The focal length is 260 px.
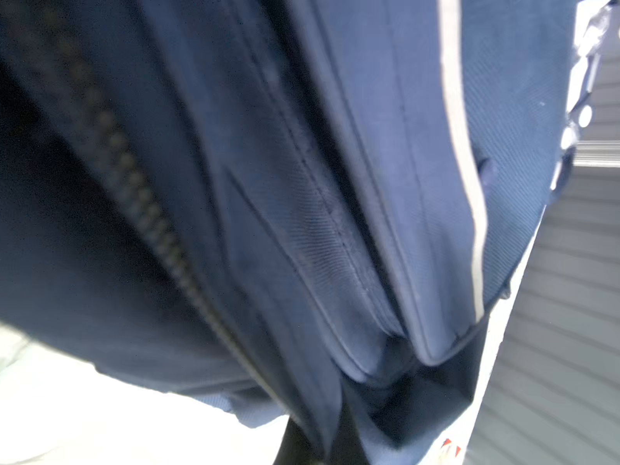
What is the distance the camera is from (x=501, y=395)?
1.965ft

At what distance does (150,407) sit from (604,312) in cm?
79.9

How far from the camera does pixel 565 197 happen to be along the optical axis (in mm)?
626

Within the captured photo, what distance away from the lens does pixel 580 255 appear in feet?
1.886

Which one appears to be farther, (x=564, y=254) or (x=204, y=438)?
(x=564, y=254)

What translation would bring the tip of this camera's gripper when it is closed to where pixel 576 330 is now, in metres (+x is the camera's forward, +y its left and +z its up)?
(0.450, -0.573, -0.146)

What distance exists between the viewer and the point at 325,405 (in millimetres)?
72

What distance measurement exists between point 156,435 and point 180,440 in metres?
0.014

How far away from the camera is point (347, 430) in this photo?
0.213 ft

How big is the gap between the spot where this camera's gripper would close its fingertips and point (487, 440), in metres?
0.760

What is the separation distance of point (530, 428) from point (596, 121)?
630 millimetres

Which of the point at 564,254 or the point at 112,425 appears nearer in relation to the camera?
the point at 112,425

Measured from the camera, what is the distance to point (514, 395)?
22.97 inches

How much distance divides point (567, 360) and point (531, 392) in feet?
0.326

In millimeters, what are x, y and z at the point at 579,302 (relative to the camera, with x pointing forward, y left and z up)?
(554, -591, -142)

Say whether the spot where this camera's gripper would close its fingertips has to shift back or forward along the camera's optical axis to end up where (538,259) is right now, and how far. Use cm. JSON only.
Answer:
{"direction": "forward", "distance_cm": 53.2}

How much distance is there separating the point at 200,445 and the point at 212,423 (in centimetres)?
1.1

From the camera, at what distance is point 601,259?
54.9 cm

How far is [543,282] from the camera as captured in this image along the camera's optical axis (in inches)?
23.88

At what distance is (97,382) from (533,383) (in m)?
0.787

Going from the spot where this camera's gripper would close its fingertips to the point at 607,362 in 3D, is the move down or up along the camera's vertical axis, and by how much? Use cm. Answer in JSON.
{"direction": "down", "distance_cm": 19.0}

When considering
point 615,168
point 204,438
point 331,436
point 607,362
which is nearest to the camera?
point 331,436

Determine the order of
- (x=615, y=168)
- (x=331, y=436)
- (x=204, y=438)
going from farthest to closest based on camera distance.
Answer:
(x=615, y=168) → (x=204, y=438) → (x=331, y=436)

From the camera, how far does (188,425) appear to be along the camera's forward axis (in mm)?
137

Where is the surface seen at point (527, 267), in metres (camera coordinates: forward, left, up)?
(0.637, -0.545, -0.083)

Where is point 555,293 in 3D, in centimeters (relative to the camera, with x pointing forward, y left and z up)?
(58.6, -56.8, -13.1)

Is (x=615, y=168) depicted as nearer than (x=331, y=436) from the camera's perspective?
No
